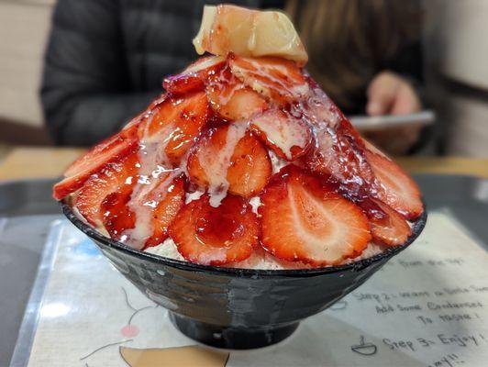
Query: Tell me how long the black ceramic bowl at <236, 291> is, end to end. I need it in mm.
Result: 153 millimeters.
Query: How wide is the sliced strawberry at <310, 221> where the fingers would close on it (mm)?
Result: 37 millimeters.
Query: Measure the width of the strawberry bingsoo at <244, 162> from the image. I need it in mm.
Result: 157 millimeters.
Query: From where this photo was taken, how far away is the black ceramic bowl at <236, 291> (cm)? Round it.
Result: 35 centimeters.
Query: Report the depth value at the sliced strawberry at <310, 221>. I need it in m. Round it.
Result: 0.36 meters.
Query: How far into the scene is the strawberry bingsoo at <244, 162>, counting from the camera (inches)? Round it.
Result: 15 inches.
